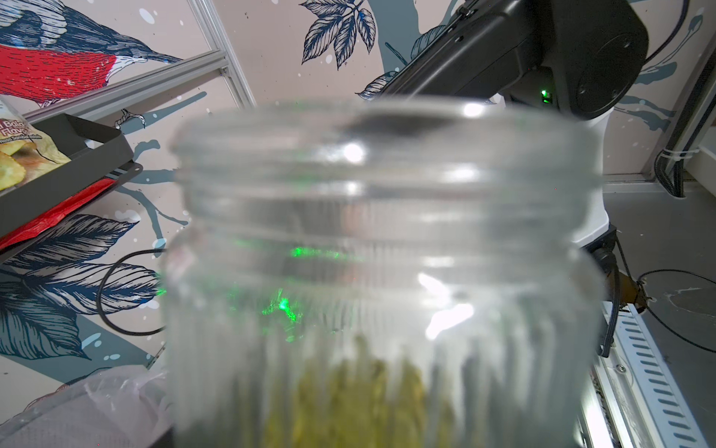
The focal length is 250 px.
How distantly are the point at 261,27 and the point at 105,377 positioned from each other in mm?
710

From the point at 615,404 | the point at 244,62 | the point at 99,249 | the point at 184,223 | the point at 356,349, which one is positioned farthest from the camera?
the point at 244,62

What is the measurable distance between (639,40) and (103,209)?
0.753 meters

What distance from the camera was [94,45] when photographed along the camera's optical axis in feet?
1.504

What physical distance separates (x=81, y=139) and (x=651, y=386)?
0.907m

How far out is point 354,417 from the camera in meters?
0.100

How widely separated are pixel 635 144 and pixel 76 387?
3.129 feet

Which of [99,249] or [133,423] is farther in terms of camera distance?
[99,249]

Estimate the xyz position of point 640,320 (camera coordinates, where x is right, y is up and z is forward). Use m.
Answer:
(0.432, -0.138, 0.391)

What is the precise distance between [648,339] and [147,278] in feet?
2.973

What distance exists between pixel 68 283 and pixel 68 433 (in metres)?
0.368

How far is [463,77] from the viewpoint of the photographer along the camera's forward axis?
18.4 centimetres

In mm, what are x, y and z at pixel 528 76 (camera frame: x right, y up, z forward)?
(135, 109, 198)

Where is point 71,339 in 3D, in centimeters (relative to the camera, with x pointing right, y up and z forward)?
(-50.8, -19.2, 44.8)

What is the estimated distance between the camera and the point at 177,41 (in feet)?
1.919

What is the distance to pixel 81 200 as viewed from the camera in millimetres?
338

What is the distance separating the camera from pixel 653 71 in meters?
0.475

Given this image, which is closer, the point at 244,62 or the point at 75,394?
the point at 75,394

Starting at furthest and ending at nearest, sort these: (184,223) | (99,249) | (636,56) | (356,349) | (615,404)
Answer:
(184,223)
(99,249)
(615,404)
(636,56)
(356,349)

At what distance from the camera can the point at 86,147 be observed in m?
0.422

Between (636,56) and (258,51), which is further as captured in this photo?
(258,51)

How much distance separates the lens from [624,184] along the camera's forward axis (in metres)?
0.582

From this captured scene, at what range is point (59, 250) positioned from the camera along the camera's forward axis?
43.1 cm
